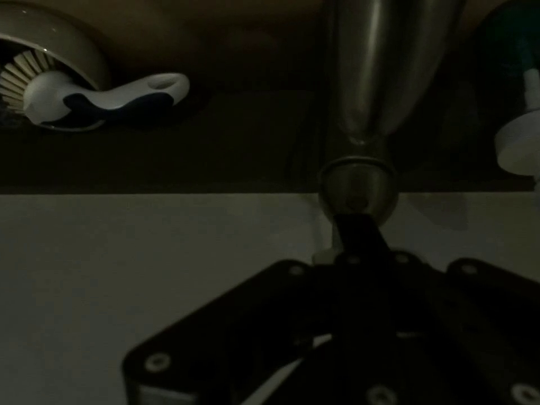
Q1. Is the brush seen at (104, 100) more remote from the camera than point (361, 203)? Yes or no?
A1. Yes.

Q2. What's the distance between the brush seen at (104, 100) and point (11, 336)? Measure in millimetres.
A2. 240 mm.

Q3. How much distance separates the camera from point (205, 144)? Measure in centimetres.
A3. 40.5 cm.

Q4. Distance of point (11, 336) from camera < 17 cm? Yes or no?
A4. No.

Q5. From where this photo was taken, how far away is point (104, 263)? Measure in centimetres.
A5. 40.1 cm.

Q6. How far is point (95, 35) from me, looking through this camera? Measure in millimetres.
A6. 366 mm.

